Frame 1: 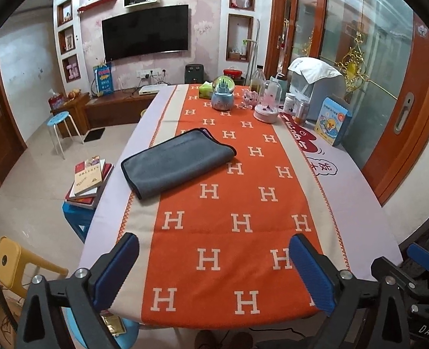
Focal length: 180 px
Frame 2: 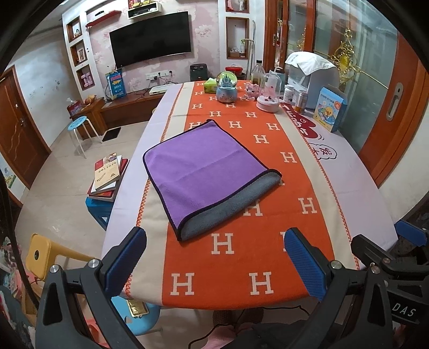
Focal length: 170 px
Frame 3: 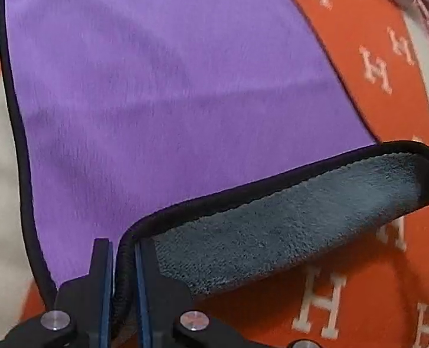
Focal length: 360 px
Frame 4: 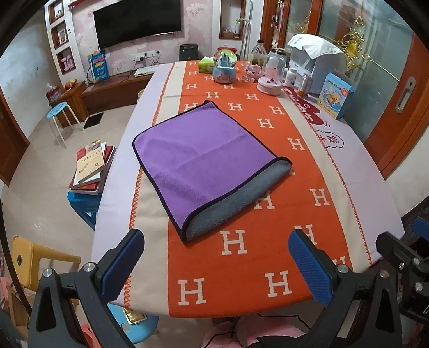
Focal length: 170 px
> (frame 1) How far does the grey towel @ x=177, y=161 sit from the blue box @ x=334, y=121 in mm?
630
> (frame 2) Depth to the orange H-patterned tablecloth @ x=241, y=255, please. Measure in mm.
306
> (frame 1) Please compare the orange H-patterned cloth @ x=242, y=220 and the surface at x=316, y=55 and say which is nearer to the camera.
orange H-patterned cloth @ x=242, y=220
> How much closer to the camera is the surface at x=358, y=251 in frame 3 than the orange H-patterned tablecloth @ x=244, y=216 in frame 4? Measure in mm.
49
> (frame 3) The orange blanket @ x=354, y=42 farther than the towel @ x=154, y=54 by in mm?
129
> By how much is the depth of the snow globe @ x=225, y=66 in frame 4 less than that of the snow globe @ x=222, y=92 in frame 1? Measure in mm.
120
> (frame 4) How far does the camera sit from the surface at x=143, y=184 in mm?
362
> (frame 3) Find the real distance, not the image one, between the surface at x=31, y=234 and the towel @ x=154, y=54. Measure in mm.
154
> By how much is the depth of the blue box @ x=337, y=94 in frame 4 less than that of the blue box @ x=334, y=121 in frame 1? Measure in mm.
93
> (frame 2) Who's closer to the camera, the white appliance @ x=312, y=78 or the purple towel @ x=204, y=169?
purple towel
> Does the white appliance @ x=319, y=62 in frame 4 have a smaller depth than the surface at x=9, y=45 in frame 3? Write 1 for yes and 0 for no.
0
